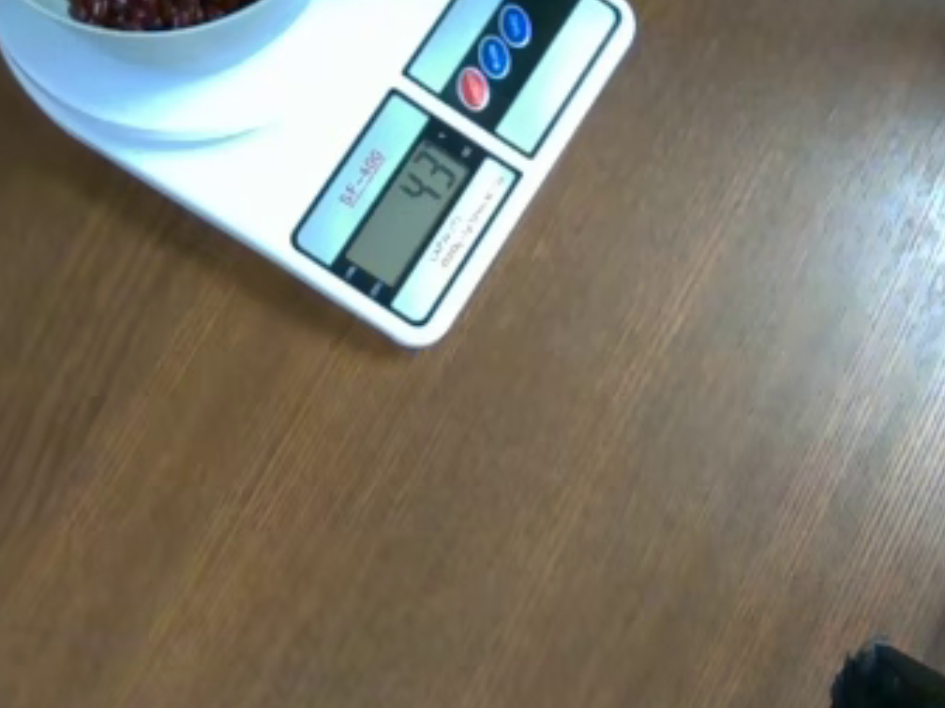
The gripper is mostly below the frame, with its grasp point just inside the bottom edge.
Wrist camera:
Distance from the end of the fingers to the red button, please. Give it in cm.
27.0
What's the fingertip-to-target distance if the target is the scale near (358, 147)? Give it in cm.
25.2
